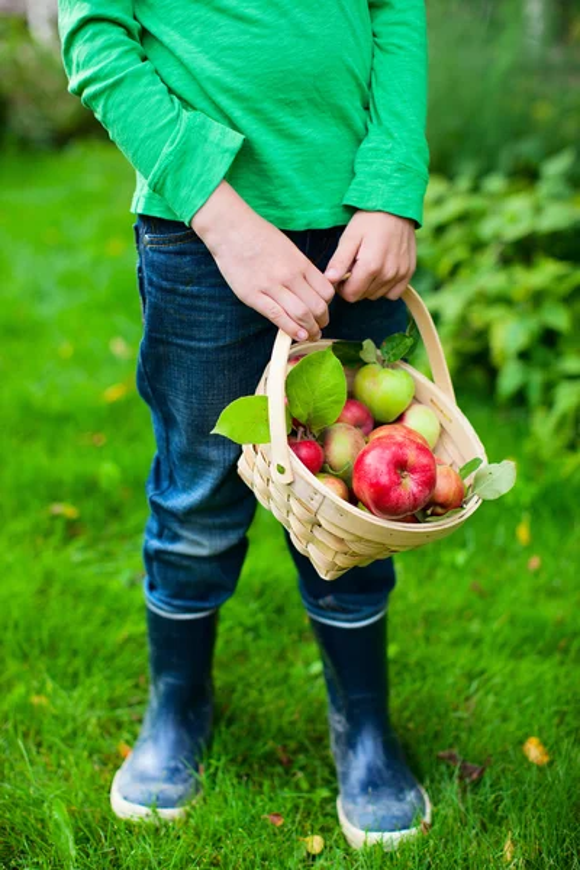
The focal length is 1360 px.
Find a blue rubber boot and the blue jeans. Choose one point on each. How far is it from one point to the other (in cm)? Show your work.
Blue rubber boot: at (366, 740), depth ≈ 150.1 cm
Blue jeans: at (187, 412), depth ≈ 136.2 cm
Difference in the image plane ≈ 40.6 cm
Depth difference = 150.1 - 136.2 = 13.9 cm
Total distance = √(difference in the image plane² + depth difference²) = √(40.6² + 13.9²) = 42.9 cm
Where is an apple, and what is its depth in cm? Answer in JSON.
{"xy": [395, 476], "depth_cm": 121.3}
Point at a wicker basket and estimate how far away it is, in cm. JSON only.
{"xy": [316, 502], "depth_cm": 118.9}
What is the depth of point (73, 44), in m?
1.25
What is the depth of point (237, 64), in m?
1.26
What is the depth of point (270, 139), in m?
1.28
